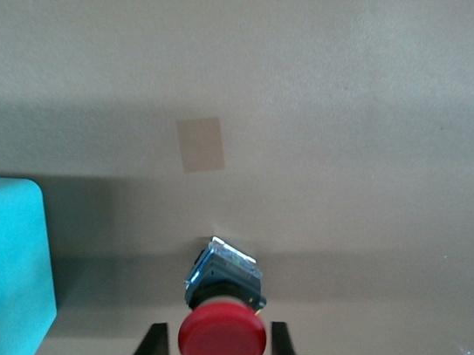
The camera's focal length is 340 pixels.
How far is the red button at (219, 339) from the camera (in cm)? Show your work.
True span ≈ 3.7 cm
Edge pixels: (178, 339), (265, 339)
Span in pixels = 265 − 178 = 87 px
Distance from the camera = focal length × true span / span in pixels = 340 × 3.7 / 87 = 14.5 cm
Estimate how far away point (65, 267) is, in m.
0.211
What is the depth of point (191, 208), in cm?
20.3
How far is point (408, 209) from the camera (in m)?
0.211
